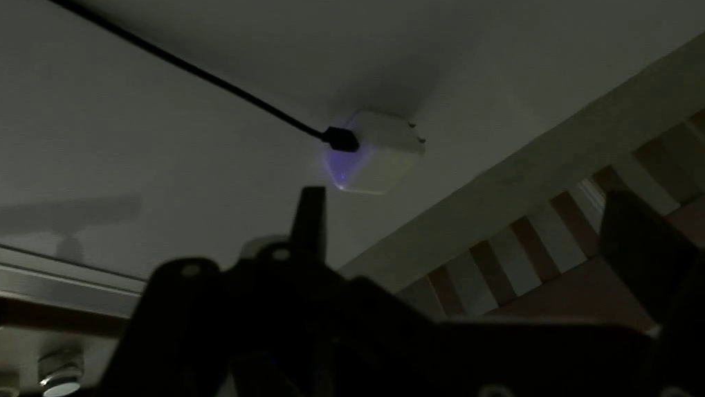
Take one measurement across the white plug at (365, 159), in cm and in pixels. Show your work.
True size ≈ 5.7 cm
Opposite edges: (339, 187), (403, 120)
Apparent size = √((403 - 339)² + (187 - 120)²) = 93 px
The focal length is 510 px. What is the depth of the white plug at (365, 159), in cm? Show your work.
Distance from the camera = focal length · true size / apparent size = 510 · 5.7 / 93 = 31.3 cm
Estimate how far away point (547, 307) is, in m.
0.69
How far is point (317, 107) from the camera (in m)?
0.28
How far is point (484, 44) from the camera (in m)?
0.30
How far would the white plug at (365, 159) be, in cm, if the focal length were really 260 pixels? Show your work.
Distance from the camera = focal length · true size / apparent size = 260 · 5.7 / 93 = 15.9 cm
